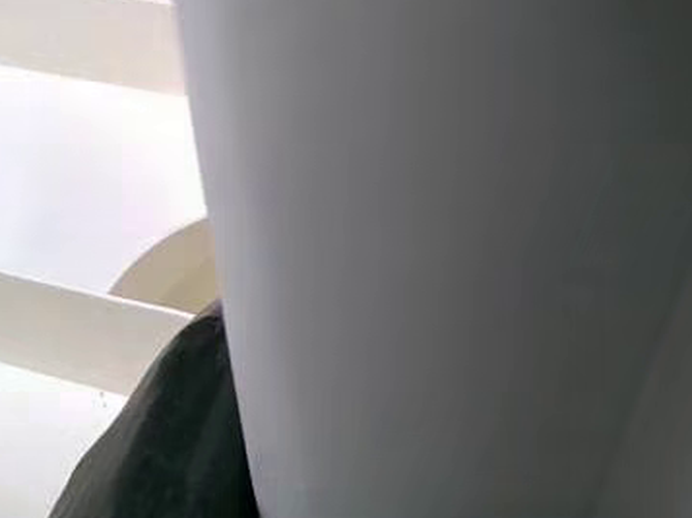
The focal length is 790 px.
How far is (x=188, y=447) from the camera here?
6.1 centimetres

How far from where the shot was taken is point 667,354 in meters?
0.053

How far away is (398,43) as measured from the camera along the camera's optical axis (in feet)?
0.143

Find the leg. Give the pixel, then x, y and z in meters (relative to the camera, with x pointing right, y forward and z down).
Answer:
[526,158], at (0.010, 0.045, -0.006)

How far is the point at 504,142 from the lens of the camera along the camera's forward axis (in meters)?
0.045

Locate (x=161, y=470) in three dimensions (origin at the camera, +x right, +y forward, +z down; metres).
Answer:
(-0.014, 0.060, 0.016)

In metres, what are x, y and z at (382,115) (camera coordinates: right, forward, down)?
(0.002, 0.046, -0.009)

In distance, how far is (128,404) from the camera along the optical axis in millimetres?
67

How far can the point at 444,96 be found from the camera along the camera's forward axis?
0.044 metres

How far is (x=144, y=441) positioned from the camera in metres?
0.062

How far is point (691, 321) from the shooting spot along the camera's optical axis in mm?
51
